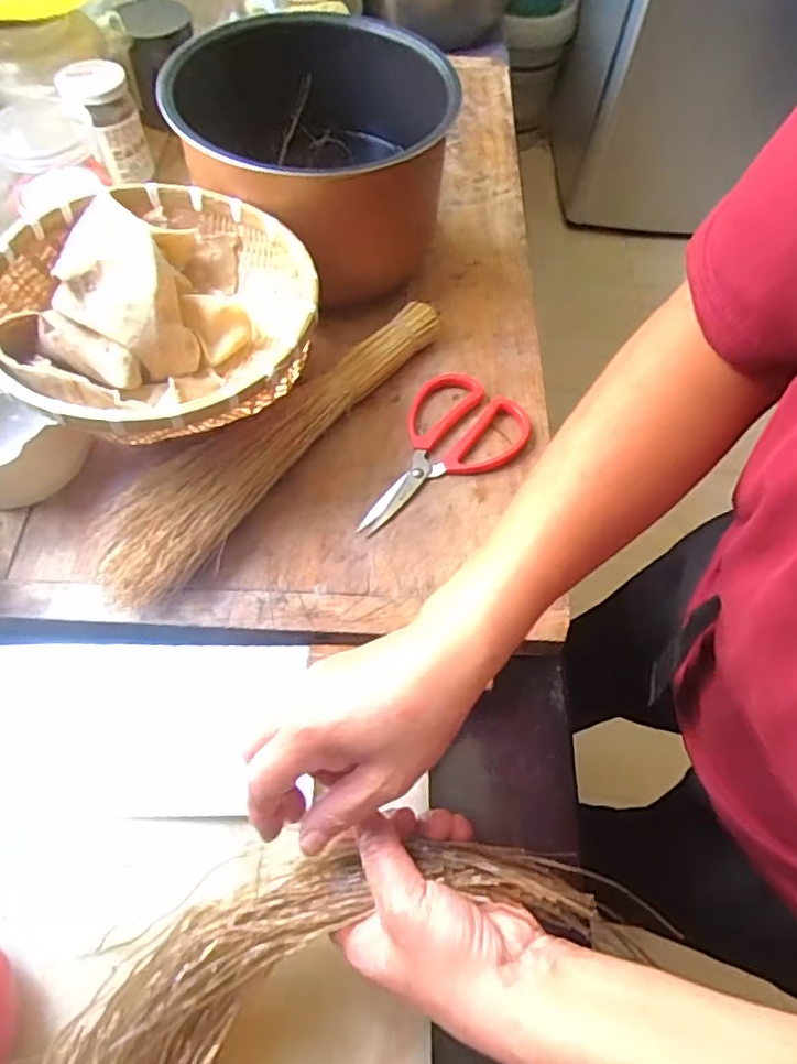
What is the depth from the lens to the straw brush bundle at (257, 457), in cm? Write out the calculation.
Edges: (114, 600), (417, 301)
Physical size across the line of sight: about 32.7 cm
Size in the image = sqrt((417 - 114)^2 + (600 - 301)^2) = 426 px
Focal length: about 650 px
Depth = focal length * physical size / size in the image = 650 * 32.7 / 426 = 49.9 cm
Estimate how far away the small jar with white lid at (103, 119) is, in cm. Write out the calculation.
Edges: (85, 60), (127, 183)
Physical size across the line of sight: about 12.4 cm
Size in the image = sqrt((127 - 85)^2 + (183 - 60)^2) = 130 px
Depth = focal length * physical size / size in the image = 650 * 12.4 / 130 = 62.0 cm
